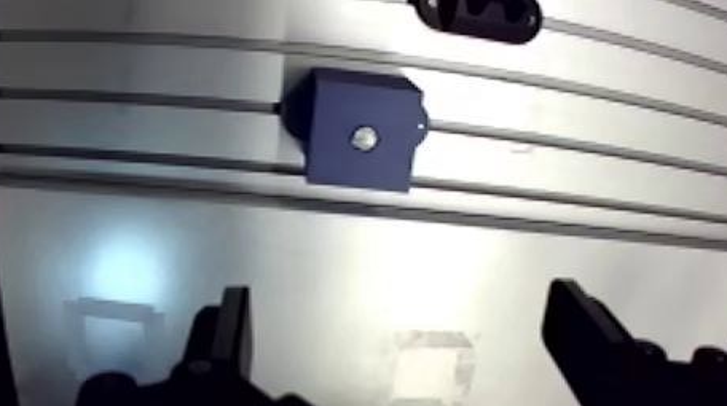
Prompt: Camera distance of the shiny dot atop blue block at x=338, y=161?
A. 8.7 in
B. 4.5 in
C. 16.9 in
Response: C

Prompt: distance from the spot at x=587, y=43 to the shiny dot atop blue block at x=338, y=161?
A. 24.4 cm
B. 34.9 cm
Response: A

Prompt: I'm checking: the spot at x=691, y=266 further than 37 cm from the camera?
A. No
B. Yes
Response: B

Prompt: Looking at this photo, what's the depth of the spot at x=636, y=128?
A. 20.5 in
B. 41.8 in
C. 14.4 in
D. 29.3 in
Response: A

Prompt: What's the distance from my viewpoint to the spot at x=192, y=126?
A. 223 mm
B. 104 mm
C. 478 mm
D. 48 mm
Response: C

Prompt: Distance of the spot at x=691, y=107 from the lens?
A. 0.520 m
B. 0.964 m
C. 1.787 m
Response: A

